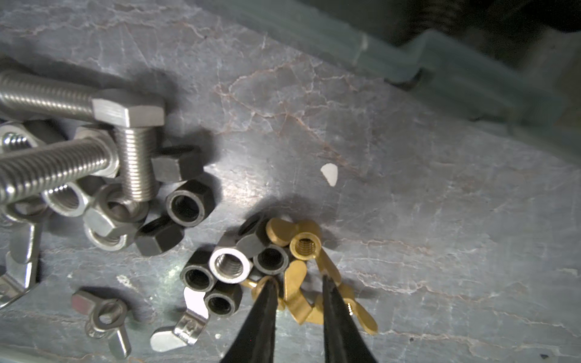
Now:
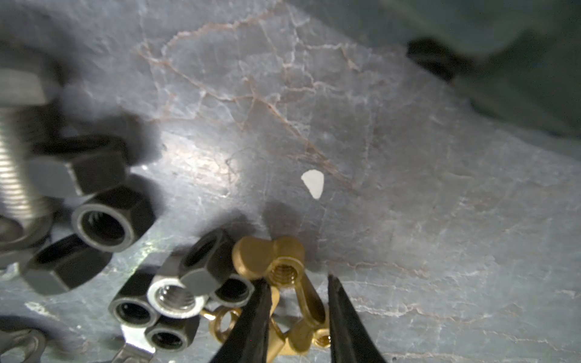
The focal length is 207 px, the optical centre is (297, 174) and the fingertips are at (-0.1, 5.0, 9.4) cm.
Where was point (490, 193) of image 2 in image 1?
[473, 177]
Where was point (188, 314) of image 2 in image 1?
[238, 279]
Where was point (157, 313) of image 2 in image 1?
[215, 278]
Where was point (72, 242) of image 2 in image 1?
[162, 221]
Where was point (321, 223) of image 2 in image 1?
[337, 206]
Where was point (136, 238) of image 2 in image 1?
[205, 217]
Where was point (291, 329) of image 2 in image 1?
[316, 300]
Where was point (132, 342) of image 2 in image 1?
[192, 308]
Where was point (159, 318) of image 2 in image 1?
[215, 284]
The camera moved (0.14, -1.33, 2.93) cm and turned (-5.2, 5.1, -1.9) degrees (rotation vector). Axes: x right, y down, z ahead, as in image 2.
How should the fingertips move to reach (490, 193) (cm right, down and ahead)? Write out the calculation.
Same point in image 1: (473, 177)
Lens distortion: small
With the camera's turn undone = (473, 177) rotated by (5.2, -5.1, 1.9) degrees = (444, 164)
Parallax in x = 444 - 490 = -46 px
Pixels from centre = 444 - 297 = 147 px
Depth = (focal length * move right - pixels from centre * move ahead) / parallax = (207 * 0.14 - 147 * 2.93) / (-46) = (28.98 - 430.71) / (-46) = -401.73 / (-46) = 8.7 cm
Right of the camera = (x - centre x) * depth / focal length = (490 - 297) * 8.7 / 207 = 8.1 cm
Down from the camera = (y - centre y) * depth / focal length = (193 - 174) * 8.7 / 207 = 0.8 cm
Offset = (right, down, depth) - fingertips = (8.1, 0.8, 8.7) - (-0.1, 5.0, 9.4) = (8.2, -4.2, -0.7) cm
Between the fingers? no
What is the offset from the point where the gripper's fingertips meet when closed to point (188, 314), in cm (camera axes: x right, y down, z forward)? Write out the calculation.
Same point in image 1: (238, 279)
Lens distortion: small
With the camera's turn undone = (238, 279) rotated by (5.2, -5.1, 1.9) degrees = (217, 257)
Parallax in y = 257 - 314 = -57 px
Pixels from centre = 257 - 174 = 83 px
Depth = (focal length * move down - pixels from centre * move ahead) / parallax = (207 * (-1.33) - 83 * 2.93) / (-57) = (-275.31 - 243.19) / (-57) = -518.5 / (-57) = 9.1 cm
Right of the camera ≈ -4.8 cm
Down from the camera ≈ 5.8 cm
Offset = (right, down, depth) - fingertips = (-4.8, 5.8, 9.1) - (-0.1, 5.0, 9.4) = (-4.7, 0.8, -0.3) cm
Between the fingers? maybe
